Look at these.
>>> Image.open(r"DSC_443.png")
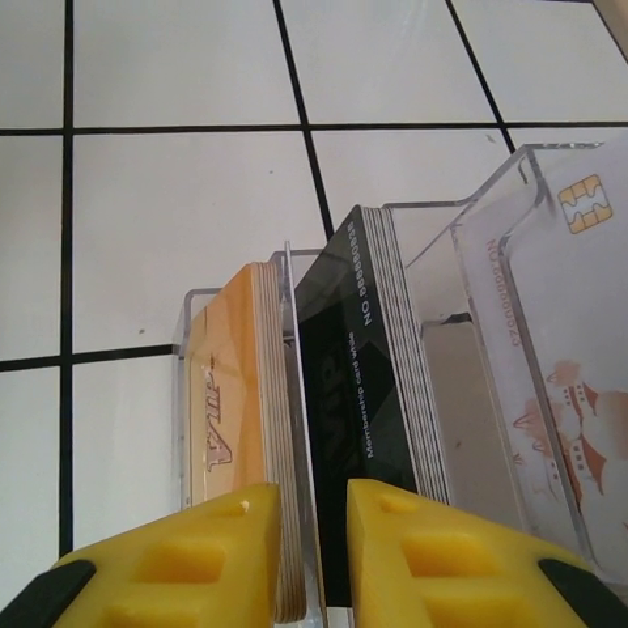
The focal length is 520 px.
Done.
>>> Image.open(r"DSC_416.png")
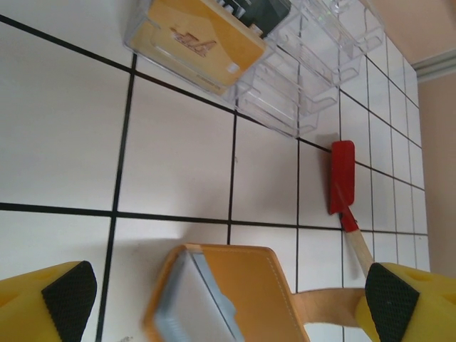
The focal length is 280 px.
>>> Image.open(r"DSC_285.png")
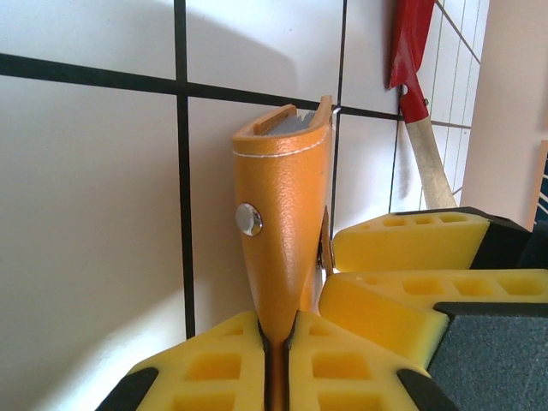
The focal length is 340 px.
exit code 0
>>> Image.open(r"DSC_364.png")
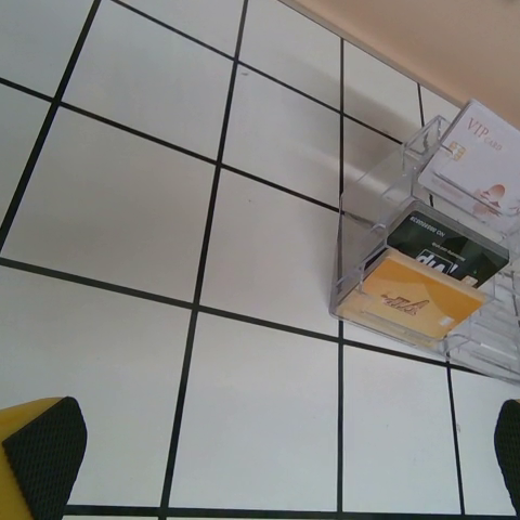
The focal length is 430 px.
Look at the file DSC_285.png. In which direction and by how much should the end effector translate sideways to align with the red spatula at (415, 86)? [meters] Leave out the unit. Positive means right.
+0.098
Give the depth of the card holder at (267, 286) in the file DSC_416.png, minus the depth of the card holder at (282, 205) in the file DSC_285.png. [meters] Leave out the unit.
0.108
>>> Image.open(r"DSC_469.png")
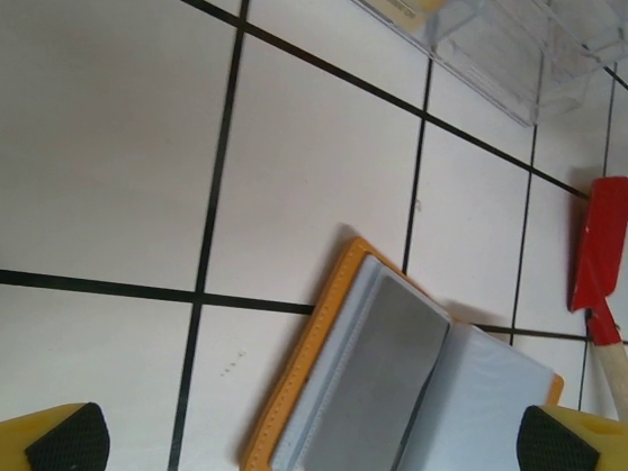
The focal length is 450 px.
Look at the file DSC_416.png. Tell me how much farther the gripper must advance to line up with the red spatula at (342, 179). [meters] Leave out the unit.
0.253
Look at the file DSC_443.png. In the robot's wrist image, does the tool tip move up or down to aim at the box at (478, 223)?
up
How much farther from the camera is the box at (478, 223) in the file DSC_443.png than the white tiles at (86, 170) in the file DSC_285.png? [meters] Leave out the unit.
0.029
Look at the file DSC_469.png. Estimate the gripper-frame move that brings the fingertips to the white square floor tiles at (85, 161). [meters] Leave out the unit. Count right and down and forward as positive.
[-0.068, -0.041, +0.064]
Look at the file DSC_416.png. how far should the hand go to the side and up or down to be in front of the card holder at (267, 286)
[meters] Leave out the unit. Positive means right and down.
[+0.023, +0.067]
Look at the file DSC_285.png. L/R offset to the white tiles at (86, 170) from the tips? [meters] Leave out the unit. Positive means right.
-0.045
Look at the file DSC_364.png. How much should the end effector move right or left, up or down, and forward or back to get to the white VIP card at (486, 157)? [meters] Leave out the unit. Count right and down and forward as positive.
[+0.125, -0.012, +0.200]
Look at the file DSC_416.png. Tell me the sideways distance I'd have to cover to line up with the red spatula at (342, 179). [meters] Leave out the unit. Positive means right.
+0.146
